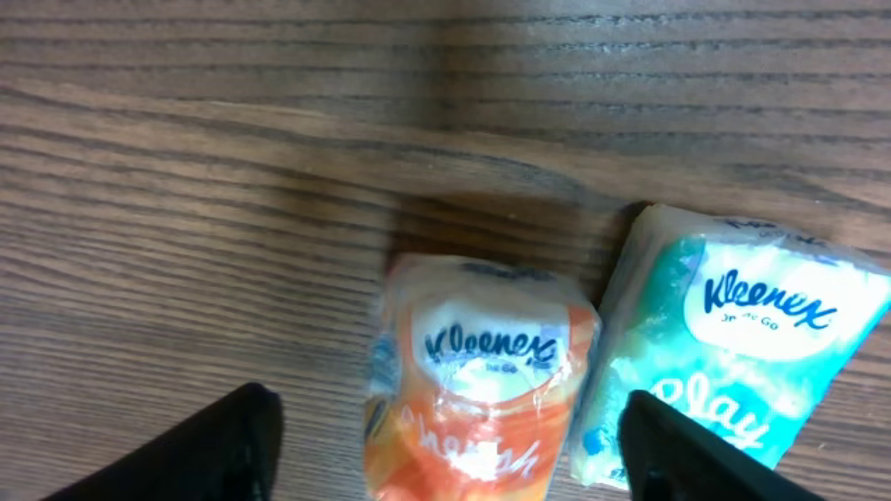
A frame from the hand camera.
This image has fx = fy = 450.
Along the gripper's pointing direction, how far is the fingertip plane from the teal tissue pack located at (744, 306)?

1.2 centimetres

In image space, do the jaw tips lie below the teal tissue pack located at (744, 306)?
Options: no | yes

yes

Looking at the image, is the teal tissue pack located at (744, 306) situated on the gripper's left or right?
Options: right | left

right

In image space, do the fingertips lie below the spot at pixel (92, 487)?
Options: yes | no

no

